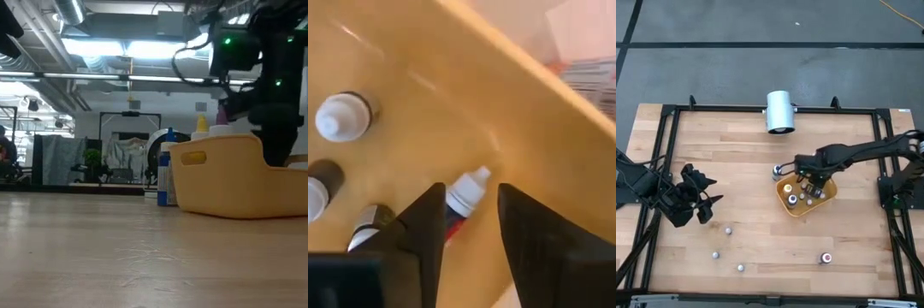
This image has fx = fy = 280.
From the lens, the white cap at pixel column 472, row 181 is about 0.137 meters away.
Between the surface at column 532, row 210 and the white cap at pixel column 472, row 181, the distance is 0.056 meters.
The distance separating the surface at column 554, row 264 and the surface at column 487, row 147 is roughly 0.087 meters.
Of the surface at column 462, row 149 and the surface at column 585, row 84, the one in front from the camera's view is the surface at column 585, row 84.
From the lens, the surface at column 532, row 210 is about 0.083 meters away.
Seen from the camera, the surface at column 487, row 147 lies at a depth of 0.147 meters.
